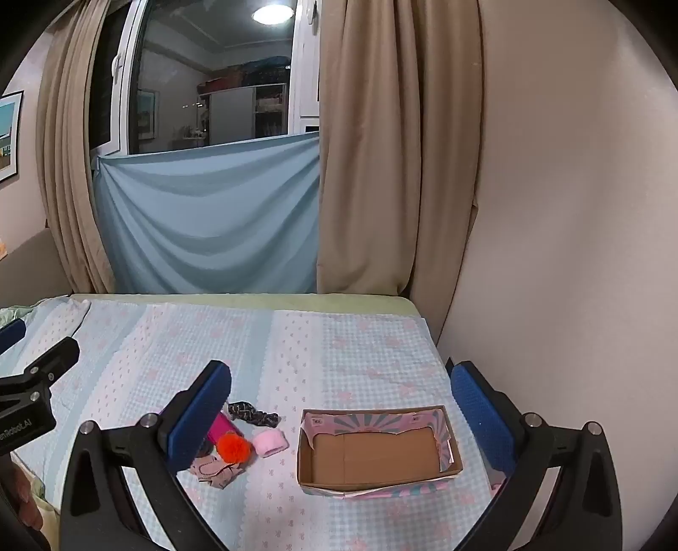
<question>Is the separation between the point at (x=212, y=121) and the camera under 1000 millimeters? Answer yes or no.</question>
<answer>no</answer>
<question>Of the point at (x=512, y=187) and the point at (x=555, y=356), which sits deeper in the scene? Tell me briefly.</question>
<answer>The point at (x=512, y=187).</answer>
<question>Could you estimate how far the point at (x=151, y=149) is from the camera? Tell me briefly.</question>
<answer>Somewhere near 1897 millimeters.</answer>
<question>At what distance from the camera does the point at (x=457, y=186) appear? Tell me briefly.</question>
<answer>It's about 829 millimeters away.</answer>
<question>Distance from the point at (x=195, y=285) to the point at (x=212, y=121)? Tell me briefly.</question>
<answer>About 2481 millimeters apart.</answer>
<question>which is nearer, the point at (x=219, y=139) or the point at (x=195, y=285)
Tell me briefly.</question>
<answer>The point at (x=195, y=285) sits closer.</answer>
